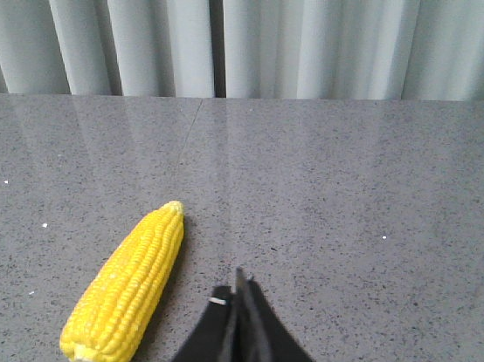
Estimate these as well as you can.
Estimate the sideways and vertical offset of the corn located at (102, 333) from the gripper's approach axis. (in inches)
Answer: 3.4 inches to the left and 4.2 inches down
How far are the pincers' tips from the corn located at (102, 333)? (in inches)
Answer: 7.5 inches
